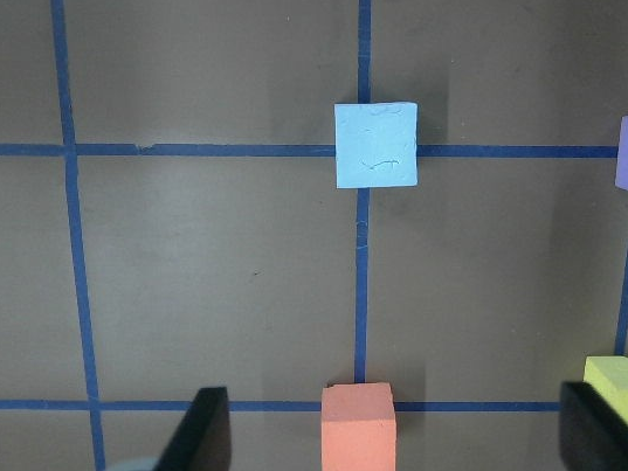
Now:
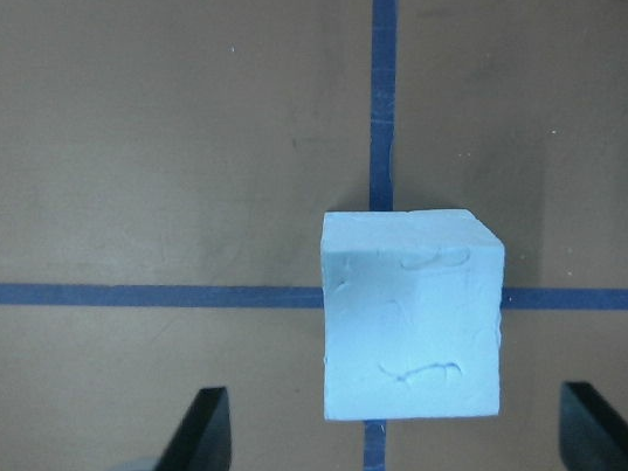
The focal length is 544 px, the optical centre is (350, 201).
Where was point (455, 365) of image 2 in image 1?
[396, 161]
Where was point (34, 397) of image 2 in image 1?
[179, 208]
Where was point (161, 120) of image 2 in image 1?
[252, 55]
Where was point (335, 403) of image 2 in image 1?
[342, 180]
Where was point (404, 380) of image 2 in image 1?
[373, 168]
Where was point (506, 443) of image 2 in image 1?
[433, 233]
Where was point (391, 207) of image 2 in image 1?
[369, 101]
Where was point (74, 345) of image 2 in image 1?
[202, 177]
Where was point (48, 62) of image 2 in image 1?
[195, 25]
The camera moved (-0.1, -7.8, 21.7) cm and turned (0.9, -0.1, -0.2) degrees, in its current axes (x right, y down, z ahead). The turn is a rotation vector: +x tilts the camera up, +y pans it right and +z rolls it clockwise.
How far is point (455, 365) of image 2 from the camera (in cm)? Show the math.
In image 1: (396, 161)
Lens distortion: small
Corrected for the turn = (396, 161) rotated by (-0.9, 0.1, 0.2) degrees = (397, 170)
Parallax in y = 170 - 365 = -195 px
Pixels from centre = 170 - 201 = -31 px
Depth = (focal length * move down - pixels from centre * move ahead) / parallax = (544 * (-7.8) - (-31) * 21.7) / (-195) = (-4243.2 - (-672.7)) / (-195) = -3570.5 / (-195) = 18.3 cm
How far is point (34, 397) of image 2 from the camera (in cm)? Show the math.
In image 1: (179, 208)
Lens distortion: small
Corrected for the turn = (179, 208) rotated by (-0.9, 0.1, 0.2) degrees = (180, 216)
Parallax in y = 216 - 397 = -181 px
Pixels from centre = 216 - 201 = 15 px
Depth = (focal length * move down - pixels from centre * move ahead) / parallax = (544 * (-7.8) - 15 * 21.7) / (-181) = (-4243.2 - 325.5) / (-181) = -4568.7 / (-181) = 25.2 cm
